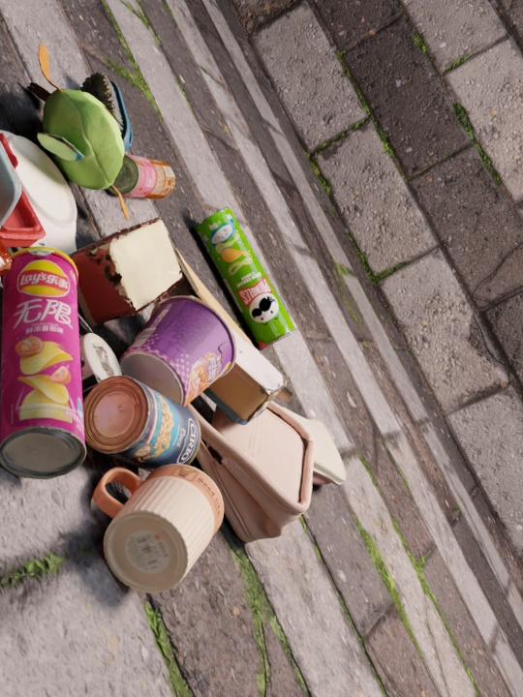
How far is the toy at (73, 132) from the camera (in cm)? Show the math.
Edges: (39, 45), (127, 221)
Real size across the line of sight ≈ 23.3 cm
Size in pixels = √((127 − 39)² + (221 − 45)²) = 197 px
Focal length ≈ 890 px
Distance from the camera = focal length × real size ÷ size in pixels = 890 × 23.3 ÷ 197 = 105.3 cm
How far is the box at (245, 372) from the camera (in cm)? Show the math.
Edges: (231, 333), (285, 384)
Real size across the line of sight ≈ 8.9 cm
Size in pixels = √((285 − 231)² + (384 − 333)²) = 74 px
Distance from the camera = focal length × real size ÷ size in pixels = 890 × 8.9 ÷ 74 = 107.0 cm
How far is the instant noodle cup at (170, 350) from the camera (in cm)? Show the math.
Edges: (209, 306), (154, 390)
Real size across the line of sight ≈ 10.8 cm
Size in pixels = √((209 − 154)² + (390 − 306)²) = 100 px
Distance from the camera = focal length × real size ÷ size in pixels = 890 × 10.8 ÷ 100 = 96.1 cm
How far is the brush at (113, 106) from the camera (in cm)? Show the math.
Edges: (87, 77), (133, 140)
Real size across the line of sight ≈ 11.2 cm
Size in pixels = √((133 − 87)² + (140 − 77)²) = 78 px
Distance from the camera = focal length × real size ÷ size in pixels = 890 × 11.2 ÷ 78 = 127.8 cm
